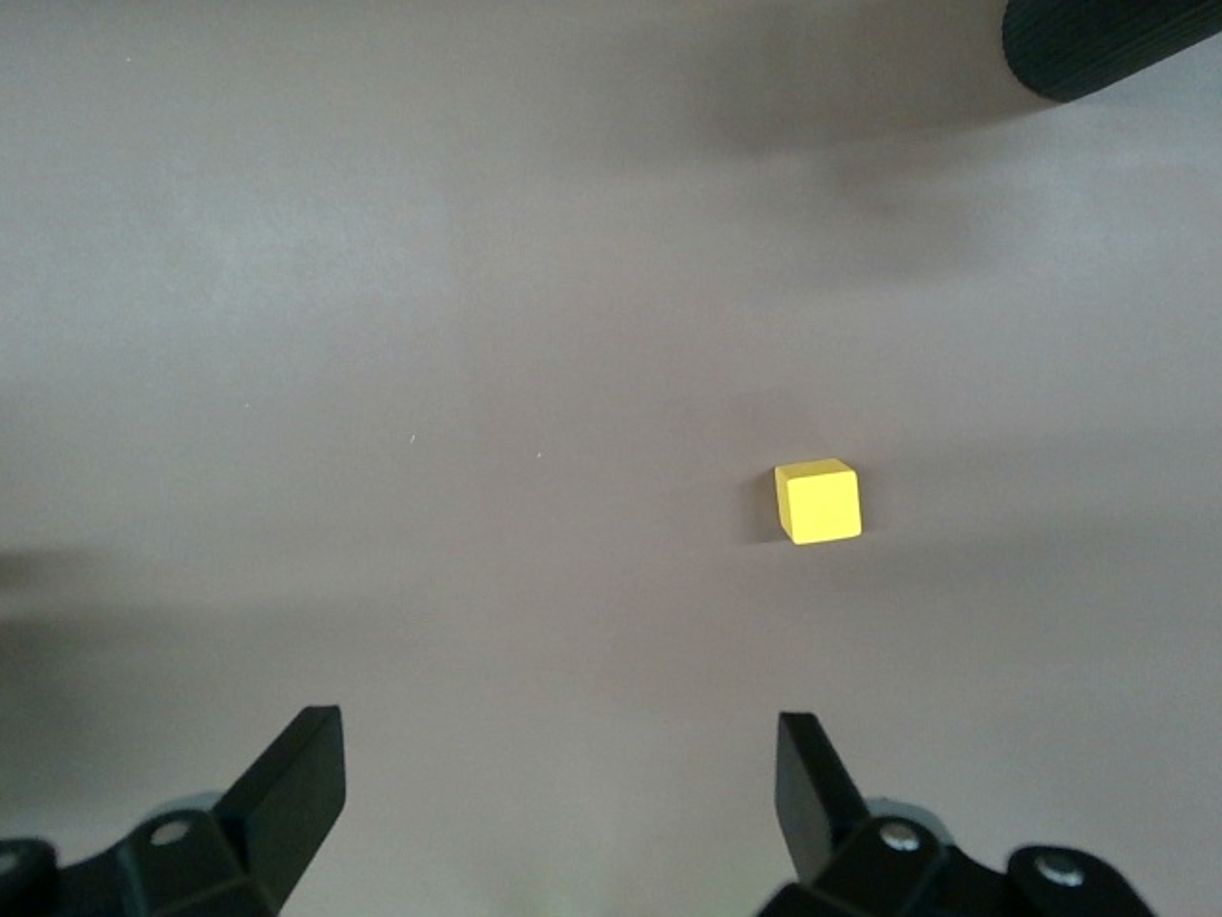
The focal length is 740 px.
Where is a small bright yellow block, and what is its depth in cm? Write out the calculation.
Location: (816, 491)
Opposite edges: (813, 461), (824, 540)
Span in the image = √((824 − 813)² + (540 − 461)²) = 80 px
Actual span ≈ 5.9 cm
Distance = focal length × actual span ÷ span in the image = 740 × 5.9 ÷ 80 = 54.6 cm
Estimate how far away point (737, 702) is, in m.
0.610
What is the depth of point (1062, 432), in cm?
56.2
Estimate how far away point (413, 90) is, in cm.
52.3
